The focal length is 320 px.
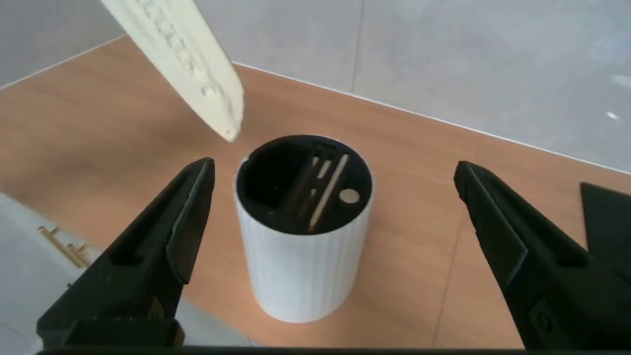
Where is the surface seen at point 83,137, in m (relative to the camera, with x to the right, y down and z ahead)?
(-0.515, -0.090, 0.715)

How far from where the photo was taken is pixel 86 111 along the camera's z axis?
0.790 meters

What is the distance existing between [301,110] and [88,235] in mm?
496

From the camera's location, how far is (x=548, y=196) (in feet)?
1.957

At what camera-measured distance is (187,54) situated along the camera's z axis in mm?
198

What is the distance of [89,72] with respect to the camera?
90.4 cm

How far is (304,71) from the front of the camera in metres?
0.835

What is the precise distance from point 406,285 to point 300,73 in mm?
600

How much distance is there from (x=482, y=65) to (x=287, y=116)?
42.4 centimetres

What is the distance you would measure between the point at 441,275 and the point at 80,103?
0.925 m

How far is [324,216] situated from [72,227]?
472 millimetres

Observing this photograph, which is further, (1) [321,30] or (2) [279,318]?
(1) [321,30]

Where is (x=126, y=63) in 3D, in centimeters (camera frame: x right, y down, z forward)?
(-55.4, -33.9, 94.8)

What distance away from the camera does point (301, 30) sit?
0.763m

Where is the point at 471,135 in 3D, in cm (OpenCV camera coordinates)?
(35.0, -9.2, 70.3)

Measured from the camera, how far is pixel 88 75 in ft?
2.940

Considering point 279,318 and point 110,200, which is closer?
point 279,318

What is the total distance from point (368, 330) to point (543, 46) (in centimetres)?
55.9

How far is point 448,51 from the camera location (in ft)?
2.083

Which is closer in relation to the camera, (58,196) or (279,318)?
(279,318)

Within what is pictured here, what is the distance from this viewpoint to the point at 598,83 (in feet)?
1.796
